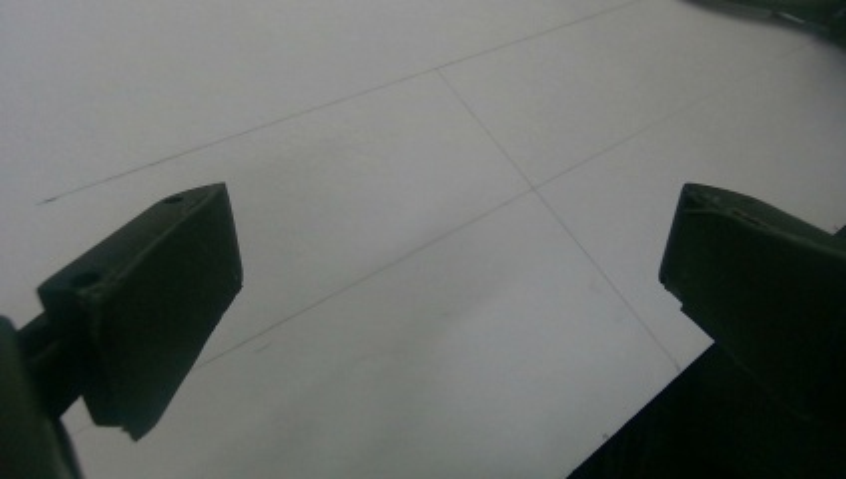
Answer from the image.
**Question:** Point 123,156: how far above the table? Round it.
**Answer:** approx. 0 cm

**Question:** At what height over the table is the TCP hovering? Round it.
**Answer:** approx. 8 cm

